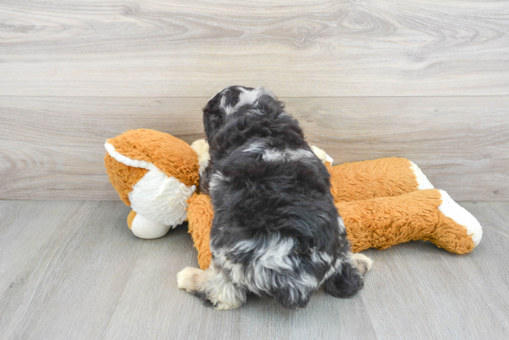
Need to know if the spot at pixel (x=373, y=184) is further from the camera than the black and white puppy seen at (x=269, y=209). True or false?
True
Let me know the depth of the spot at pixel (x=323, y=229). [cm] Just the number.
59.9
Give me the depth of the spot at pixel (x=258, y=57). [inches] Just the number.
32.0
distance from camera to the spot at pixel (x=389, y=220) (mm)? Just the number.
738
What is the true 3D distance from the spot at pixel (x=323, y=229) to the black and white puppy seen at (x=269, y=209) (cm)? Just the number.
7.2
